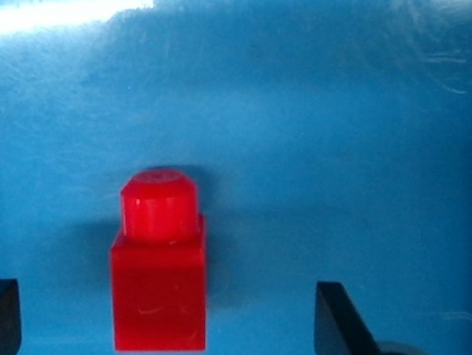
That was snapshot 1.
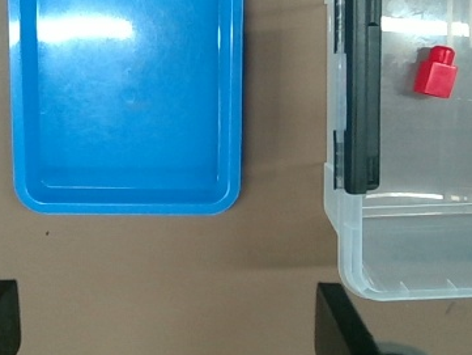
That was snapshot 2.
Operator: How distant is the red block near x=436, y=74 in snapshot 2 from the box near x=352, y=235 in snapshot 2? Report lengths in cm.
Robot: 23.5
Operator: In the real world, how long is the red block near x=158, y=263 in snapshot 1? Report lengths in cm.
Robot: 6.1
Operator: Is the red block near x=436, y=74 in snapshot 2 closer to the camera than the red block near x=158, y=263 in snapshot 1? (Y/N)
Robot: N
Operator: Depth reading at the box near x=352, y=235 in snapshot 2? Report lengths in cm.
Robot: 45.5
